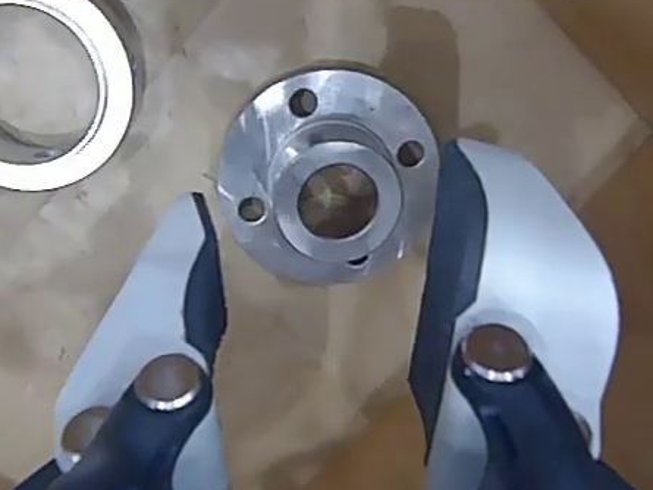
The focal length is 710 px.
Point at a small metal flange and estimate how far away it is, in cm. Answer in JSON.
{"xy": [330, 159], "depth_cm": 17.2}
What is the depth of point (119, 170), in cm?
18.3
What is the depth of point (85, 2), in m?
0.163
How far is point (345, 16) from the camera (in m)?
0.180
